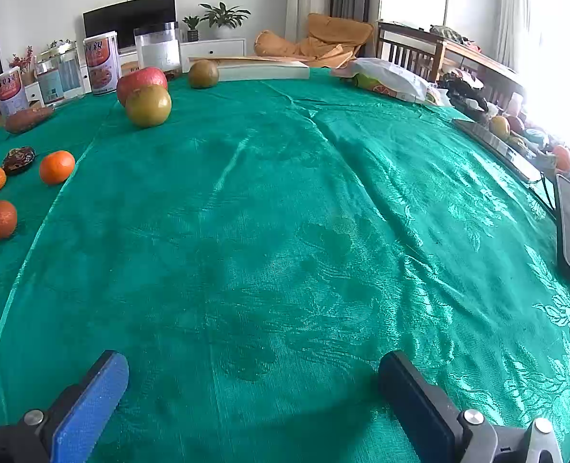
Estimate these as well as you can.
depth diff the surface at (265,153) - the surface at (170,223) = 7.2 centimeters.
depth diff the surface at (336,27) - the surface at (462,128) = 156.8 centimeters.
depth diff the surface at (244,139) - the surface at (326,441) = 17.3 centimeters.
the surface at (169,86) depth = 43.7 centimeters.
distance from the surface at (336,27) to the surface at (170,223) = 248.3 centimeters.
real distance the surface at (169,86) to the surface at (326,441) = 52.5 centimeters.
